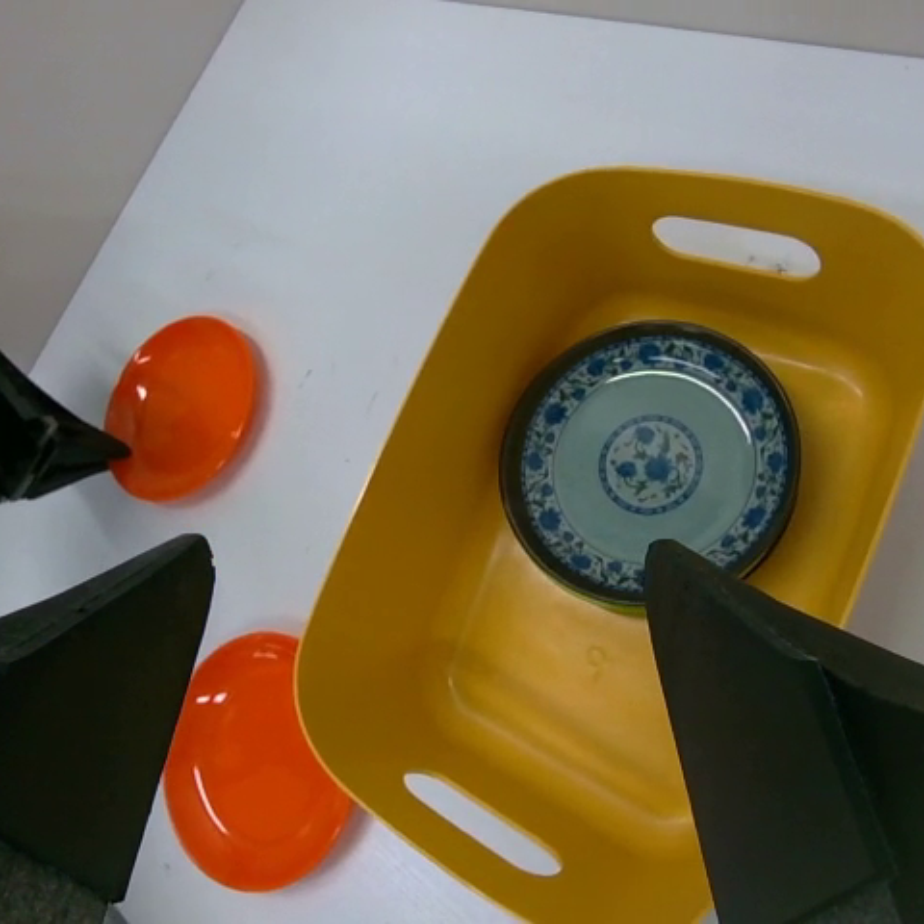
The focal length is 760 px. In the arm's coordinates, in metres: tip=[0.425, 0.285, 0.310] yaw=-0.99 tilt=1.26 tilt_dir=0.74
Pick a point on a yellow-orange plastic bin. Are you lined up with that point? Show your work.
Yellow-orange plastic bin: pixel (451, 665)
Spot straight below the gripper: (682, 666)
Offset right in the picture ≈ -0.130 m
Offset up in the picture ≈ 0.005 m
Picture right, in the arm's axes = (cos(yaw), sin(yaw)) = (cos(-0.99), sin(-0.99)) = (0.549, -0.836)
Picture up, in the arm's axes = (-sin(yaw), cos(yaw)) = (0.836, 0.549)
Move = offset right · picture right + offset up · picture up = -0.130 · (0.549, -0.836) + 0.005 · (0.836, 0.549) = (-0.067, 0.111) m
New position = tip + move = (0.425, 0.285) + (-0.067, 0.111) = (0.358, 0.396) m
Distance to move = √((-0.067)² + 0.111²) = 0.130 m
Lined up (within 0.02 m)? 0.130 ≥ 0.02, so no
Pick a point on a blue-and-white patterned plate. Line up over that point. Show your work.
Blue-and-white patterned plate: pixel (653, 434)
Spot straight below the gripper: (682, 666)
Offset right in the picture ≈ 0.003 m
Offset up in the picture ≈ 0.115 m
Picture right, in the arm's axes = (cos(yaw), sin(yaw)) = (cos(-0.99), sin(-0.99)) = (0.549, -0.836)
Picture up, in the arm's axes = (-sin(yaw), cos(yaw)) = (0.836, 0.549)
Move = offset right · picture right + offset up · picture up = 0.003 · (0.549, -0.836) + 0.115 · (0.836, 0.549) = (0.098, 0.061) m
New position = tip + move = (0.425, 0.285) + (0.098, 0.061) = (0.523, 0.346) m
Distance to move = √(0.098² + 0.061²) = 0.115 m
Lined up already (within 0.02 m)? 0.115 ≥ 0.02, so no
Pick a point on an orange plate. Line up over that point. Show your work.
Orange plate: pixel (258, 813)
Spot straight below the gripper: (682, 666)
Offset right in the picture ≈ -0.262 m
Offset up in the picture ≈ -0.080 m
Picture right, in the arm's axes = (cos(yaw), sin(yaw)) = (cos(-0.99), sin(-0.99)) = (0.549, -0.836)
Picture up, in the arm's axes = (-sin(yaw), cos(yaw)) = (0.836, 0.549)
Move = offset right · picture right + offset up · picture up = -0.262 · (0.549, -0.836) + (-0.080) · (0.836, 0.549) = (-0.211, 0.175) m
New position = tip + move = (0.425, 0.285) + (-0.211, 0.175) = (0.214, 0.460) m
Distance to move = √((-0.211)² + 0.175²) = 0.274 m
Lined up already (within 0.02 m)? 0.274 ≥ 0.02, so no
